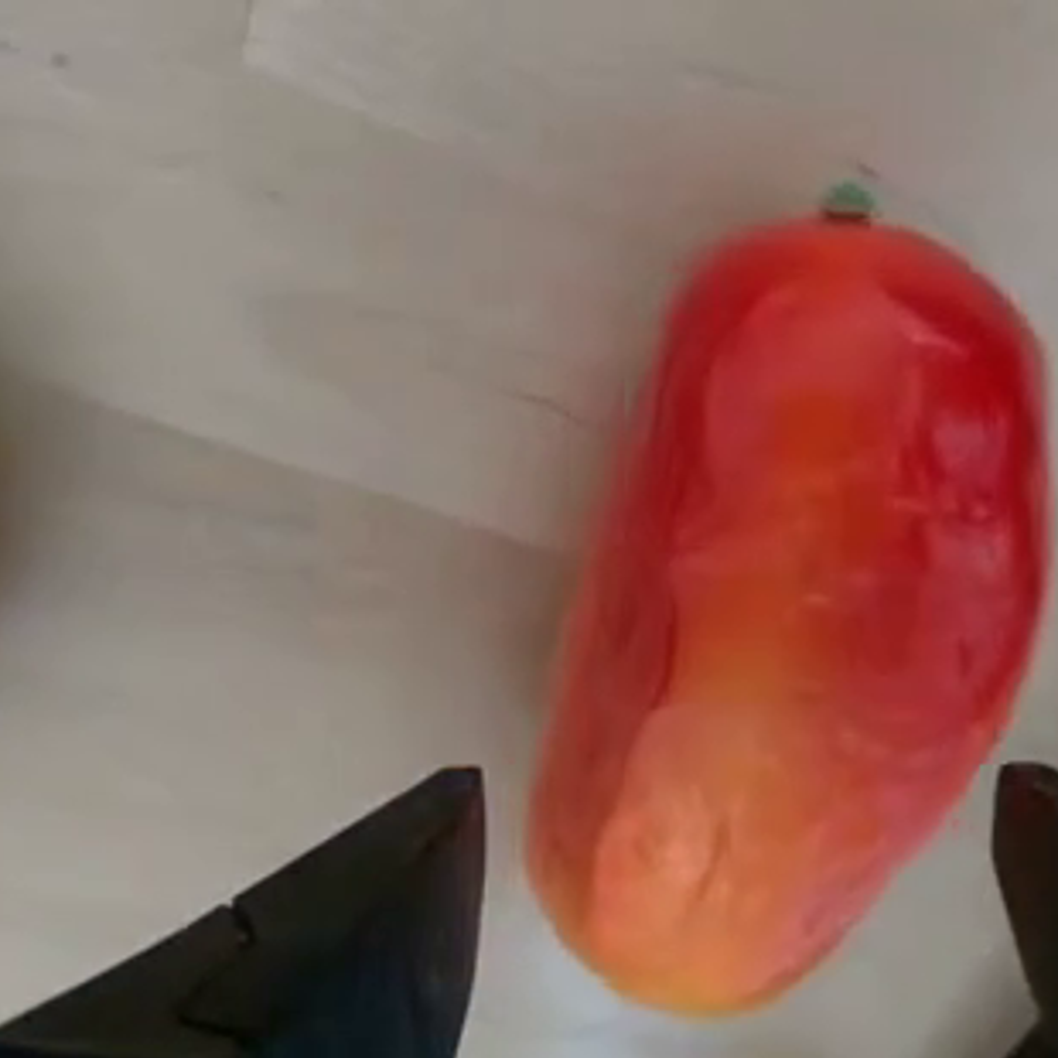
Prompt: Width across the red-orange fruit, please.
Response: 53 mm.

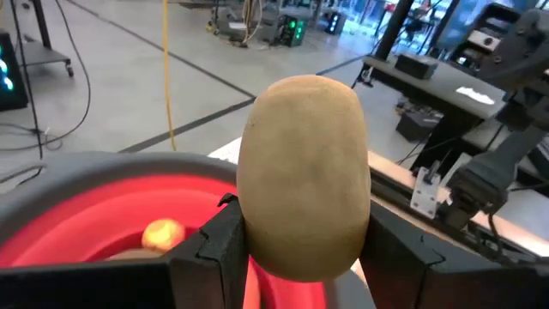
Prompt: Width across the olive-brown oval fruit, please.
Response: 44 mm.

